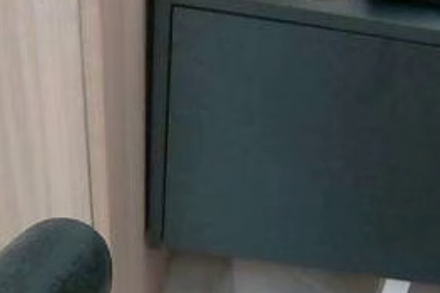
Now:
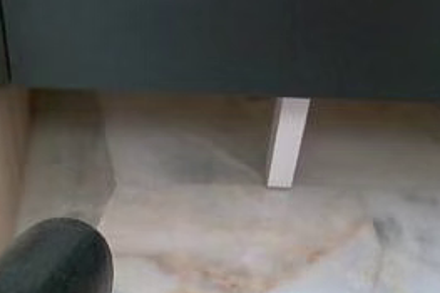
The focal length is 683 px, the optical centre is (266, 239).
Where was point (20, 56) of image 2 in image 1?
[174, 226]
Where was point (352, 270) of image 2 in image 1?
out of view
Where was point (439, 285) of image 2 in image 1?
out of view
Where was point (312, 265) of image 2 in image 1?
out of view
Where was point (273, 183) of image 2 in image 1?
out of view
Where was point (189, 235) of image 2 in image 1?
out of view
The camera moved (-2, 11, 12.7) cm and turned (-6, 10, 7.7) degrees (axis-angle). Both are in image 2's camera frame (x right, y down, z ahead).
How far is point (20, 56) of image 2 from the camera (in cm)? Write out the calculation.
Match in image 1: (174, 226)
Lens distortion: small
Without the rotation = (174, 226) rotated by (6, -10, -7.7) degrees = (42, 173)
Disparity in y = 173 - 56 = 117 px
Pixels from centre = 173 - 239 = -66 px
Depth = (focal length × move down - pixels from centre × move ahead) / disparity = (683 × 11 - (-66) × 12.7) / 117 = (7513 - (-838.2)) / 117 = 8351.2 / 117 = 71.4 cm
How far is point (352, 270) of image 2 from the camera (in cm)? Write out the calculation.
Match in image 1: out of view, so can't triangulate
Depth ≈ 93.5 cm
